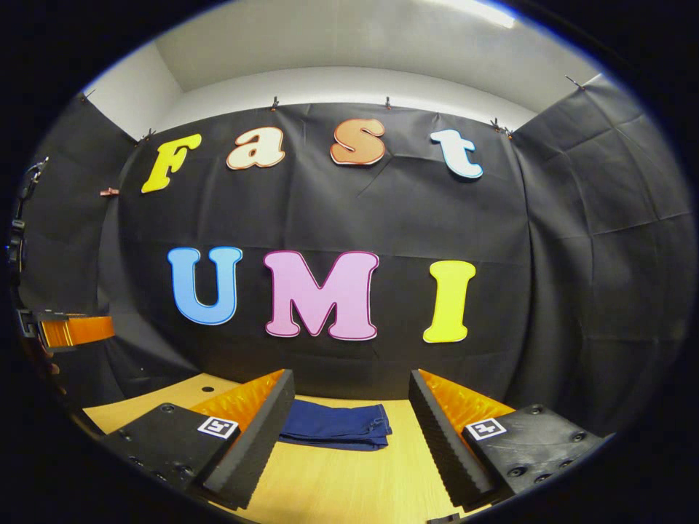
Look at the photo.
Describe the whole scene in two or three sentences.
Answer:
A fisheye view shows a pale wooden table with a folded piece of dark blue cloth on it, between two black and orange gripper fingers. Behind the table hang black sheets decorated with large colourful letters reading "Fast UMI". A white wall and ceiling show above the sheets.
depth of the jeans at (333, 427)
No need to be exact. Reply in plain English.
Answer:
Approximately 49 centimeters.
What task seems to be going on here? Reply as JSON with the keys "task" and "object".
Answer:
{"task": "handling or folding fabric with a two-fingered gripper", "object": "folded dark blue cloth"}
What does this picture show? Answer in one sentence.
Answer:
It shows a gripper's two jaws over a wooden table with folded dark blue fabric, in front of a black backdrop bearing colourful letters.
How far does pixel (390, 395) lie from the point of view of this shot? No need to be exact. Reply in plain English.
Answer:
I'd say 70 centimeters.
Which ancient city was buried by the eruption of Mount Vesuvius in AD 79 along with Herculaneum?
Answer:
Pompeii
